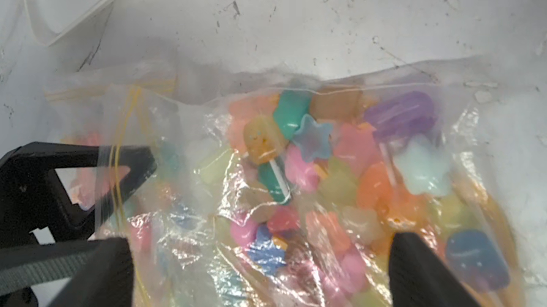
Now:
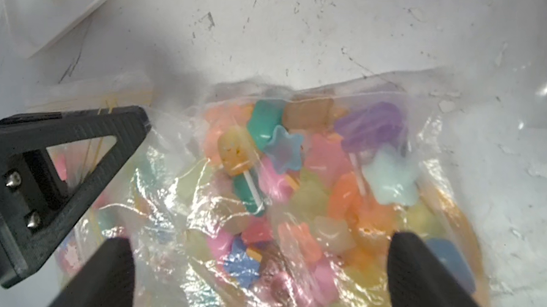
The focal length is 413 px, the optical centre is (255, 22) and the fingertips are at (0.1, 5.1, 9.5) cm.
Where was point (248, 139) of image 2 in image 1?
[275, 128]
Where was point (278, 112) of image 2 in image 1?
[305, 102]
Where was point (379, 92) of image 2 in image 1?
[411, 83]
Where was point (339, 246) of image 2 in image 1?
[368, 236]
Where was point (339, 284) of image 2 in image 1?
[368, 273]
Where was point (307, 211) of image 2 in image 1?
[335, 201]
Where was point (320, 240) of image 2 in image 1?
[349, 230]
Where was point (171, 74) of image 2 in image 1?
[193, 63]
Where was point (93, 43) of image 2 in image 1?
[113, 31]
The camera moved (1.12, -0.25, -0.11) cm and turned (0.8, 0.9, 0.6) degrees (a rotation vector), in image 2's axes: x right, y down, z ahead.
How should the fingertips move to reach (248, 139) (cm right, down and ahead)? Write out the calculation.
Match in image 1: (275, 128)
Lens distortion: small
With the camera's turn undone = (275, 128) rotated by (-0.8, -0.9, -0.6) degrees = (270, 134)
Disparity in x = 270 - 248 = 22 px
Pixels from centre = 270 - 255 = 15 px
Depth = (focal length * move right - pixels from centre * move ahead) / disparity = (413 * 1.12 - 15 * (-0.11)) / 22 = (462.56 - (-1.65)) / 22 = 464.21 / 22 = 21.1 cm
Right of the camera ≈ -0.3 cm
Down from the camera ≈ 5.5 cm
From the fingertips = (right, down, depth) - fingertips = (-0.3, 5.5, 21.1) - (0.1, 5.1, 9.5) = (-0.4, 0.4, 11.6) cm
Between the fingers? no
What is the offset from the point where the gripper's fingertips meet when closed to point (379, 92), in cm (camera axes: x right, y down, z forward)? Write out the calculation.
Match in image 1: (411, 83)
Lens distortion: small
With the camera's turn undone = (411, 83) rotated by (-0.8, -0.9, -0.6) degrees = (405, 87)
Disparity in x = 405 - 379 = 26 px
Pixels from centre = 405 - 255 = 150 px
Depth = (focal length * move right - pixels from centre * move ahead) / disparity = (413 * 1.12 - 150 * (-0.11)) / 26 = (462.56 - (-16.5)) / 26 = 479.06 / 26 = 18.4 cm
Right of the camera ≈ 5.6 cm
Down from the camera ≈ 2.9 cm
From the fingertips = (right, down, depth) - fingertips = (5.6, 2.9, 18.4) - (0.1, 5.1, 9.5) = (5.5, -2.2, 8.9) cm
Between the fingers? no
